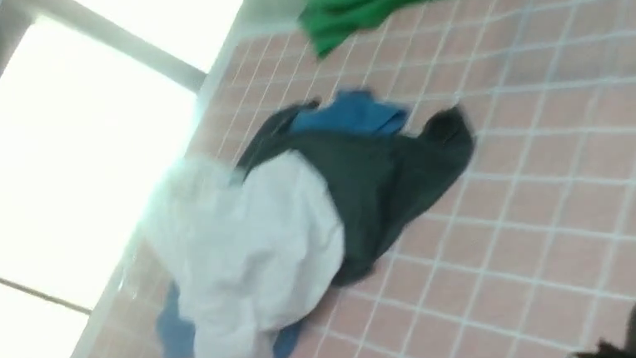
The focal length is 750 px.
the depth at pixel column 534, row 321? Report lengths in meters. A rough figure will do. Digits only.

0.49

Pixel column 427, row 192 is how far from the camera? Report lengths in meters. A rough figure will do. Digits only.

0.63

Would pixel column 530, row 231 be more than 0.2 meters from the camera in this shot? Yes or no?

yes

Pixel column 515, row 38 vs pixel column 505, row 262: how much deeper into the scene is the first? Report lengths in meters. A rough figure will do. Digits only.

0.10

